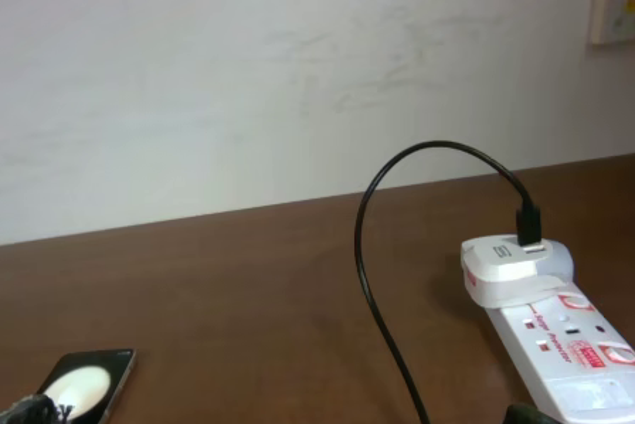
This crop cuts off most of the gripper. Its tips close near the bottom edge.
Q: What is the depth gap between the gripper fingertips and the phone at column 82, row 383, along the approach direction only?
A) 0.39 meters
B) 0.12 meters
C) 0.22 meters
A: C
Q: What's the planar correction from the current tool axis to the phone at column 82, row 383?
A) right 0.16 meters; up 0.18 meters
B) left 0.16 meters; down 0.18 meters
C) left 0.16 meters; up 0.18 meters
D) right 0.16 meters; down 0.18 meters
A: B
